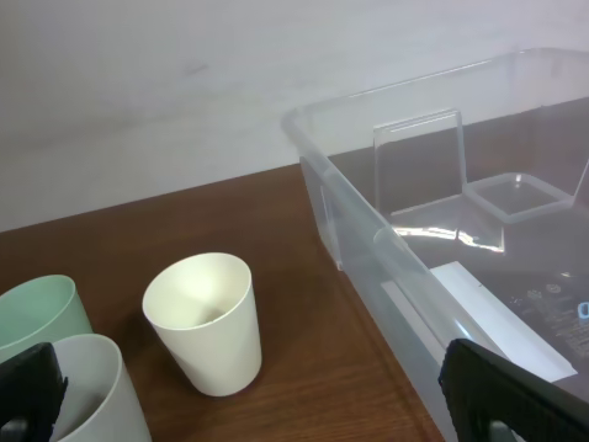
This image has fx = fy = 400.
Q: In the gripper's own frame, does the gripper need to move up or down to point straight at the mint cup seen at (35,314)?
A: Move down.
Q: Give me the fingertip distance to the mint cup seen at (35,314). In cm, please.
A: Estimated at 29.9 centimeters.
